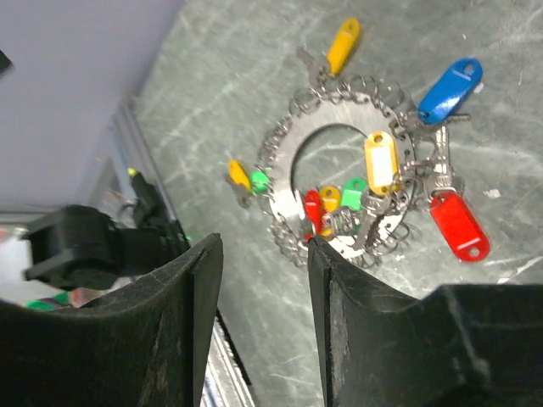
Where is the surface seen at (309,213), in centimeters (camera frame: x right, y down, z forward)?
(2.7, 1.1, 29.0)

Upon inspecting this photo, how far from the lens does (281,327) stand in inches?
12.47

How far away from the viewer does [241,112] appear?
37.4 cm

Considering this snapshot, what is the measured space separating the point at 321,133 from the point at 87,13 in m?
0.402

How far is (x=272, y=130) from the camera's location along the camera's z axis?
1.115ft

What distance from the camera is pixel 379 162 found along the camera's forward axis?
251 mm

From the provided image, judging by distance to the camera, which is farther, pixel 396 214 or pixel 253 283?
pixel 253 283

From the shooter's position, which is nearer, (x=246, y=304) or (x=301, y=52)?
(x=301, y=52)

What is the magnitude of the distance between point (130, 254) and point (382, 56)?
34.7 cm

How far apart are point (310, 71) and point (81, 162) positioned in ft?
1.752

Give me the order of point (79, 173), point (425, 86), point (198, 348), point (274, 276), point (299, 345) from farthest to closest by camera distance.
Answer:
point (79, 173)
point (274, 276)
point (299, 345)
point (425, 86)
point (198, 348)

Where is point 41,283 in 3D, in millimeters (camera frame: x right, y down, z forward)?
(-252, 88, 353)

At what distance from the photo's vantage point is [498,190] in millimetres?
207

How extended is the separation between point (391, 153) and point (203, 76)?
0.283m

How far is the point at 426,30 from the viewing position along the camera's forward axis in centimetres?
24.2

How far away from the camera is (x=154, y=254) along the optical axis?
0.423 meters

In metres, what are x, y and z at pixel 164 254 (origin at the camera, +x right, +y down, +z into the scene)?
(-0.147, 0.069, 0.431)

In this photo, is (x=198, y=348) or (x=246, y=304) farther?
(x=246, y=304)

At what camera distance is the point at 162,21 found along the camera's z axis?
1.692ft

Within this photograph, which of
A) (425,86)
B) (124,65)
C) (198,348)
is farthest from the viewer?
(124,65)

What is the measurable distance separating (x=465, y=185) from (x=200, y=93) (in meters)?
0.333

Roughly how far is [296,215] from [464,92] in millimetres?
165

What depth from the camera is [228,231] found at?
37.6 cm
